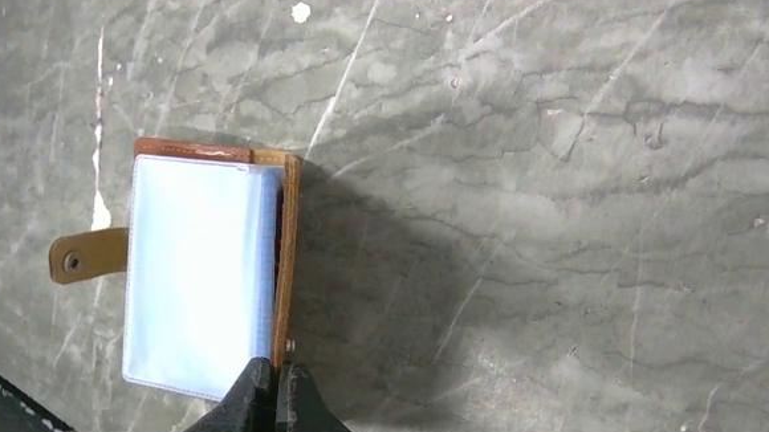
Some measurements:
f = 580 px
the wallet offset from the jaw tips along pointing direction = 6.5 cm.
